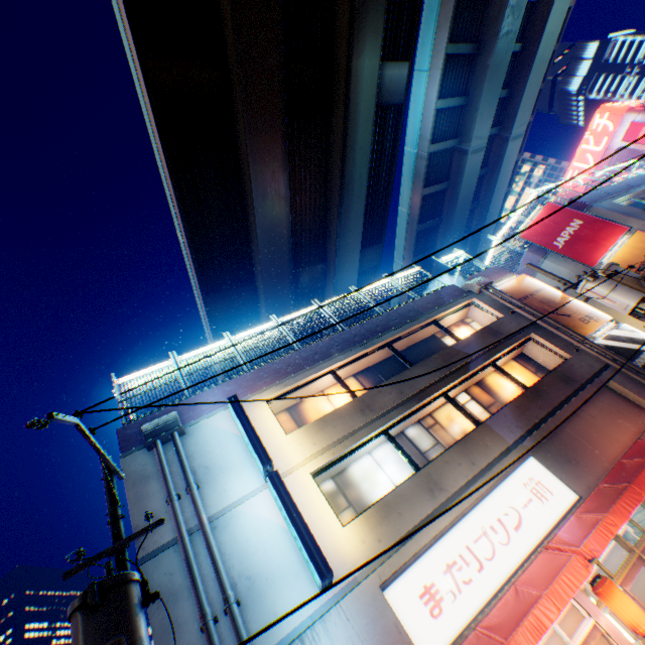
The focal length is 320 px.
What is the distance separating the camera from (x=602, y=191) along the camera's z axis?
20172 mm

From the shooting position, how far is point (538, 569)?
7219 mm

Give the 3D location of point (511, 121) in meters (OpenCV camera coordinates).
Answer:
(16.62, -17.68, 28.36)

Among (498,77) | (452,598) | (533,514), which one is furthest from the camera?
(498,77)

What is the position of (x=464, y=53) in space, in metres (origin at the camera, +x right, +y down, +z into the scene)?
(10.13, -19.22, 23.08)

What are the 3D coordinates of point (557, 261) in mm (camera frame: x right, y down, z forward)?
(13454, -3486, 18438)

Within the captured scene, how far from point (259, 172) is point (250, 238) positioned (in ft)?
16.2

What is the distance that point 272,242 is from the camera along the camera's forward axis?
2286 centimetres

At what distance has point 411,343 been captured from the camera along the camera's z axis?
14812mm

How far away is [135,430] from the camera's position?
10023 mm

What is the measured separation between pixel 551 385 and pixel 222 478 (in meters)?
11.7

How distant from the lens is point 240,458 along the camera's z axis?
9.41 metres

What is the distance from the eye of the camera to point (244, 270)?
977 inches

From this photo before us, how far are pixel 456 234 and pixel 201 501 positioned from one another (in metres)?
32.7

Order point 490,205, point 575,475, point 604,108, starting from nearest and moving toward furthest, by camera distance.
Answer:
point 575,475 → point 490,205 → point 604,108

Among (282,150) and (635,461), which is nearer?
(635,461)

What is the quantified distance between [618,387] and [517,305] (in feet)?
16.5

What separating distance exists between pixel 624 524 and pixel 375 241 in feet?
85.8

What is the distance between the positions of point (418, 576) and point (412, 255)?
97.3 ft

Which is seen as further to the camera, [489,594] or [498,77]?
[498,77]

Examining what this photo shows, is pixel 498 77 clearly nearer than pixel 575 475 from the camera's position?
No

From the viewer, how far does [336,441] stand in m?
9.87

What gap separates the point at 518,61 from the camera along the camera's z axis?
26266mm
